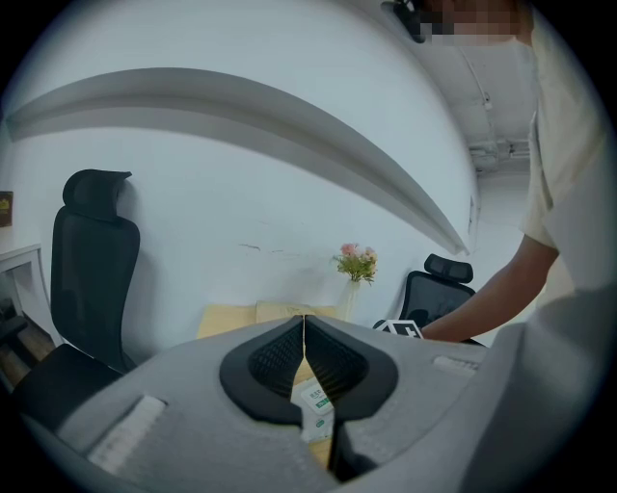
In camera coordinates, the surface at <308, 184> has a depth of 22.3 inches.
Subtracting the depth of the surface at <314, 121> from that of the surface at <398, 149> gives 4.1 inches.
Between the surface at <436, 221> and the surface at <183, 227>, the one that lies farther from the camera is the surface at <436, 221>.
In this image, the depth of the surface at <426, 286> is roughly 36.0 inches.
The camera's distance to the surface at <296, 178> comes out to 21.3 inches.
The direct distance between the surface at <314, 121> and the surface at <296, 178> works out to 8.9 inches.
